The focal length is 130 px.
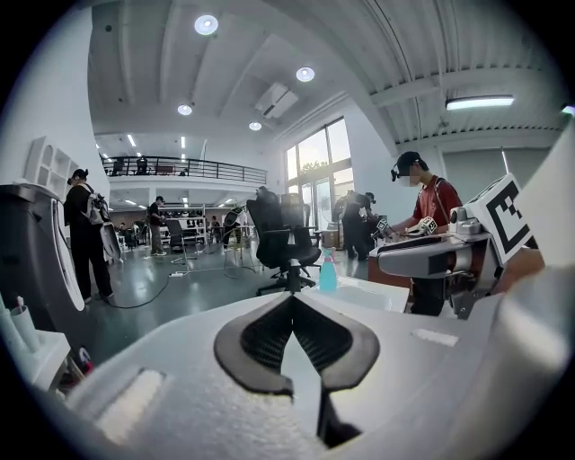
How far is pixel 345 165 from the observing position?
409.3 centimetres

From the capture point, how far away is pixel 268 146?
6112 mm

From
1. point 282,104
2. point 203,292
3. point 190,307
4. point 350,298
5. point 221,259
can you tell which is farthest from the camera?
point 282,104

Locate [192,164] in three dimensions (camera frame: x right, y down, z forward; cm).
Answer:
(-394.0, -256.4, 459.4)

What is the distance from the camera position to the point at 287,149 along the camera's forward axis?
20.148 ft

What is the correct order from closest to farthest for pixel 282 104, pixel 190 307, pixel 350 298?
pixel 350 298 < pixel 190 307 < pixel 282 104

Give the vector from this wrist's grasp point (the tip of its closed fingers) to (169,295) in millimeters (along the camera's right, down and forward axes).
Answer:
(-1415, 749, 1079)

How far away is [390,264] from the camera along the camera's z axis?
0.13 meters

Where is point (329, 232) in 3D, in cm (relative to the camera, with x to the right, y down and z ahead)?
(115.9, 14.4, 378.7)

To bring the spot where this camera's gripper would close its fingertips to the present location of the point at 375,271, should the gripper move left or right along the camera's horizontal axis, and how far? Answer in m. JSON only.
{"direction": "right", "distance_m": 0.782}

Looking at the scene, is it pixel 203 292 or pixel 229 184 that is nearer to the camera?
pixel 203 292

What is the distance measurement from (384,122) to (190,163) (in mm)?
6402

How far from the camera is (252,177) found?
6.47 m

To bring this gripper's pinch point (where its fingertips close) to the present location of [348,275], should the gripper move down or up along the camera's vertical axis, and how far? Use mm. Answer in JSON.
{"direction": "down", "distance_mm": 659}

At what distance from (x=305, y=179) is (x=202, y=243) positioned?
199.36 inches

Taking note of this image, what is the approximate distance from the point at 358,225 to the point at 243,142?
640.7 centimetres

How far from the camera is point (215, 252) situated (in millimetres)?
3703

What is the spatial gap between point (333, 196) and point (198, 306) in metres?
4.71

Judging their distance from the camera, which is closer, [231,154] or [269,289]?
[269,289]

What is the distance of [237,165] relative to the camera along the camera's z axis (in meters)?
5.76

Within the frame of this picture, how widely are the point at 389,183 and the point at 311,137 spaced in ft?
12.34

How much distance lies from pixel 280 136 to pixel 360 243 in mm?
5521

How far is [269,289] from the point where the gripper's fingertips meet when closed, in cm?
140.5

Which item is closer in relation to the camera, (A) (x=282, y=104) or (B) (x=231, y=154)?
(A) (x=282, y=104)

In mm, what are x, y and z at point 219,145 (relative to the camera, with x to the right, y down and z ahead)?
(-3147, -3748, 5233)

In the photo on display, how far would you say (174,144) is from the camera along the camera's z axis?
465.9cm

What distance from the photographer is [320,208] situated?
5073 millimetres
